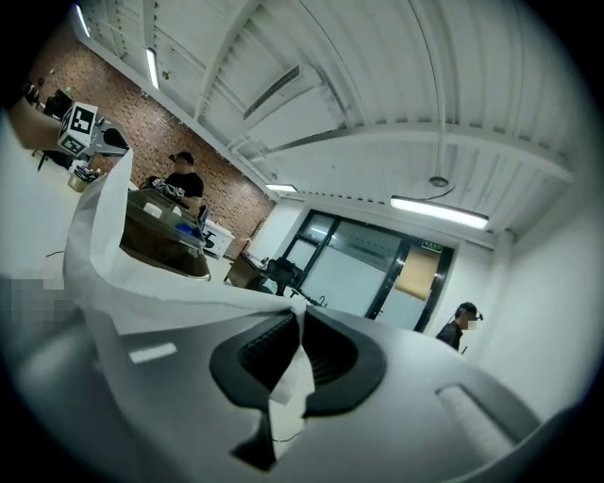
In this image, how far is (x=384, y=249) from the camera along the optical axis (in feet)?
8.410

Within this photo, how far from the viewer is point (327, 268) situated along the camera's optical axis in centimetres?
309.8

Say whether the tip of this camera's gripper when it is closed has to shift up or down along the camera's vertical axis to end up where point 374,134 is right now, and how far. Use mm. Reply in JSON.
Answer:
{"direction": "up", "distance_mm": 1099}

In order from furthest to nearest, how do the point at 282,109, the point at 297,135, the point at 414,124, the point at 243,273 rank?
the point at 243,273, the point at 297,135, the point at 282,109, the point at 414,124

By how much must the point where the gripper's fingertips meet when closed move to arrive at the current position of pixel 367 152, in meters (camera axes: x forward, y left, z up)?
(1.577, -0.890, 1.181)

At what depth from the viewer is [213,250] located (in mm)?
3372

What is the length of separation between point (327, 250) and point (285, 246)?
3.980 ft

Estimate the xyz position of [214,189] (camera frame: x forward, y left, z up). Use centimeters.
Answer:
(337.8, 237.0, 123.6)

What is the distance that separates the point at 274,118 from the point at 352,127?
989 mm

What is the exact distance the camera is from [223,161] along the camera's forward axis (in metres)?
3.300

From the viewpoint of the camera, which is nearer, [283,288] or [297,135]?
[297,135]

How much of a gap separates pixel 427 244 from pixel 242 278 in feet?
10.653

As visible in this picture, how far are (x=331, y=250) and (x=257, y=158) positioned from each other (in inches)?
111.54

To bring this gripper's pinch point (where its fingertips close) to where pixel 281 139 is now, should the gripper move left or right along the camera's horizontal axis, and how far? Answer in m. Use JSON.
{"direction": "left", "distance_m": 0.300}

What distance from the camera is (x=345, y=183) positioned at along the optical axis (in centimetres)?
261.1

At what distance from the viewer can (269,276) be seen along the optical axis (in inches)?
86.80

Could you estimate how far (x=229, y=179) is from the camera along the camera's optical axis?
3.595m

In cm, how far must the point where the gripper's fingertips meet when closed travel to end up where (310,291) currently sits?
316.1

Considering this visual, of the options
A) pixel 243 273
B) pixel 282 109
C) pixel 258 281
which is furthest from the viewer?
pixel 243 273

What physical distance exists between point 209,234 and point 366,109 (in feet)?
12.692

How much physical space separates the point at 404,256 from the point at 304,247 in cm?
233.3

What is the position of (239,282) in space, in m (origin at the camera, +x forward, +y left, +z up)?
(2.389, 1.155, -0.865)

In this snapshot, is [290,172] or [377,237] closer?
[377,237]

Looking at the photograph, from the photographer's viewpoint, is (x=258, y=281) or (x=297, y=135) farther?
(x=258, y=281)

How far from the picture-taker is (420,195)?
68.67 inches

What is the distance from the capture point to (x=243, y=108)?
1863 millimetres

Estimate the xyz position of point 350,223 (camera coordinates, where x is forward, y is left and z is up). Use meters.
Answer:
(3.296, -1.143, 0.286)
